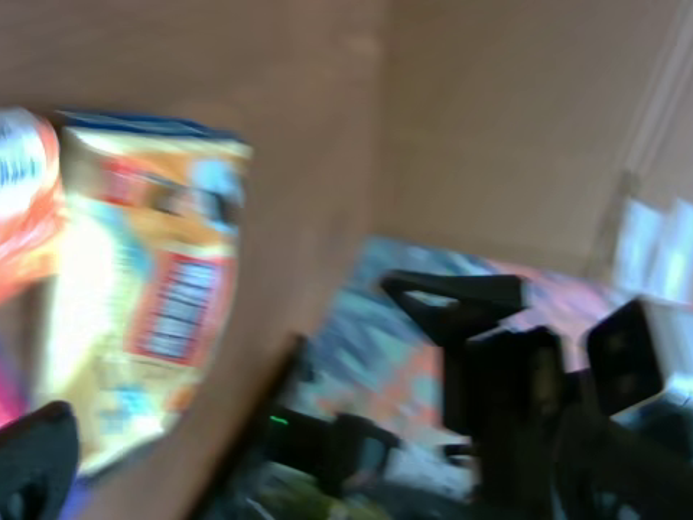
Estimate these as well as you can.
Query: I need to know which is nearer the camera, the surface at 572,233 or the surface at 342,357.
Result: surface at 572,233
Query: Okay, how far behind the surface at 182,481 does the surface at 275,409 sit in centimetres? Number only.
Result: 16.2
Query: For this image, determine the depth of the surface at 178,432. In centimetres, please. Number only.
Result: 39.4
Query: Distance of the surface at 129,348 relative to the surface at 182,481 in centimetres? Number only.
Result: 20.9
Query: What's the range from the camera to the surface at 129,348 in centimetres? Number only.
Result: 27.7
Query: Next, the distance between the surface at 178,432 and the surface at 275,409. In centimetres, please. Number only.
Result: 20.0
